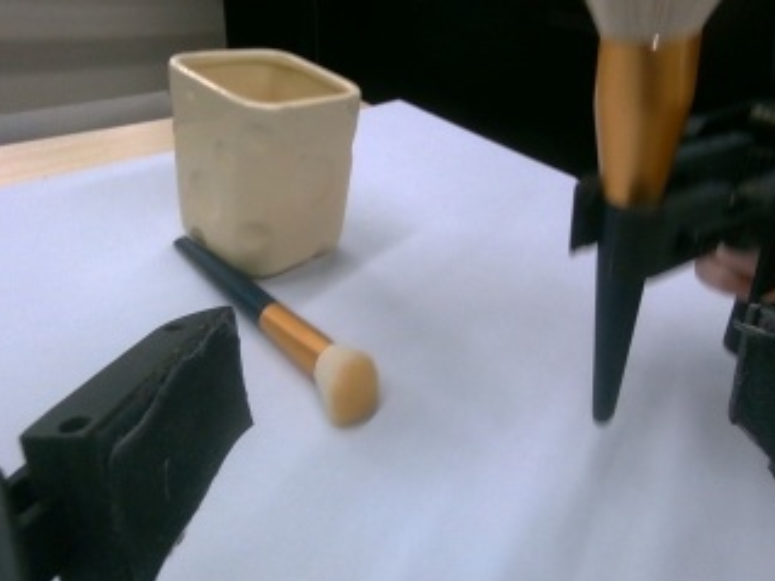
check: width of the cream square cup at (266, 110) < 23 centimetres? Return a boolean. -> True
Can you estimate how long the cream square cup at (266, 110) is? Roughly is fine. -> The true length of the cream square cup at (266, 110), not its pixel size, is 14 centimetres.
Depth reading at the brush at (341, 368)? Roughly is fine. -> The camera sees the brush at (341, 368) at a depth of 25 centimetres.
